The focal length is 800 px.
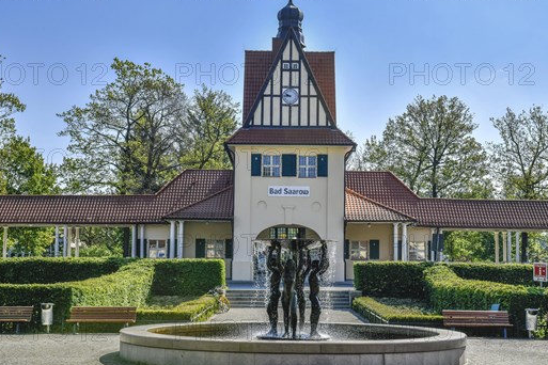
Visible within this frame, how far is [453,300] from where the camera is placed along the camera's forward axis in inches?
930

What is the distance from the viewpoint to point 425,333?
1597 centimetres

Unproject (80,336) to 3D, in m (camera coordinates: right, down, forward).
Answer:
(-4.47, 3.57, 18.52)

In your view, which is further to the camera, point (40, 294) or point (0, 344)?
point (40, 294)

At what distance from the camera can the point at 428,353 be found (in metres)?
13.0

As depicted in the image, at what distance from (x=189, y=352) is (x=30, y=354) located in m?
3.82

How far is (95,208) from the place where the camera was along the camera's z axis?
39.6m

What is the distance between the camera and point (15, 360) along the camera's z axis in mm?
13939

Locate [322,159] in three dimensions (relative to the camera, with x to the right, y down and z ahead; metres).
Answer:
(2.17, -1.04, 36.21)

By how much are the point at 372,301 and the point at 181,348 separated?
46.7 ft

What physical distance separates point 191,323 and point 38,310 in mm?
5024

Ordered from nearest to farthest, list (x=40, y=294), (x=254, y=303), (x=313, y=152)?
1. (x=40, y=294)
2. (x=254, y=303)
3. (x=313, y=152)

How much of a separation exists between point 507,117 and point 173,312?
3641cm

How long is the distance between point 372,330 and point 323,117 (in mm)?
20386

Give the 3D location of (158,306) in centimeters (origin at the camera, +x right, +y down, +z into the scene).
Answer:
(-364, 393, 2531)

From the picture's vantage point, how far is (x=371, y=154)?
53.7m

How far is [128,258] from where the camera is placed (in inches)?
1192

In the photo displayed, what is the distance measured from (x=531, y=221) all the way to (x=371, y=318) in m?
19.7

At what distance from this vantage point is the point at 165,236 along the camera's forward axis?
3946 cm

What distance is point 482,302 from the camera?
2136 centimetres

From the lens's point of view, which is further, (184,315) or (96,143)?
(96,143)

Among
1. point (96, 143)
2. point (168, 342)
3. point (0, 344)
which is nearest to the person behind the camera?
point (168, 342)

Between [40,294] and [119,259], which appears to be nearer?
[40,294]
